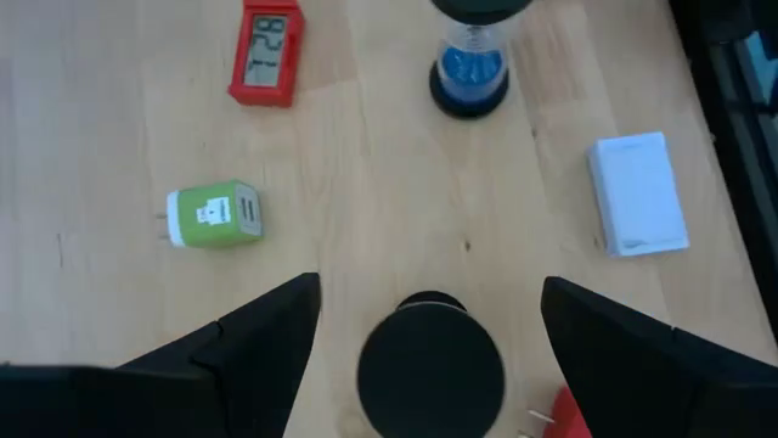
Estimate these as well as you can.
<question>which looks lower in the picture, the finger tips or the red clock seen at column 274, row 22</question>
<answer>The finger tips.</answer>
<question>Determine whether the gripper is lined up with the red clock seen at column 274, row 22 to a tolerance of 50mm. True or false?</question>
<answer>False.</answer>
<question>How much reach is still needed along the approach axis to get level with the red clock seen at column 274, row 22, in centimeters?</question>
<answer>About 16.9cm.</answer>
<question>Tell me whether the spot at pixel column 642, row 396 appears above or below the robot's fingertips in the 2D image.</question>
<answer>Below.</answer>
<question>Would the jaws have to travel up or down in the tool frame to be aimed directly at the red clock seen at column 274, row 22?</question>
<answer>Up.</answer>
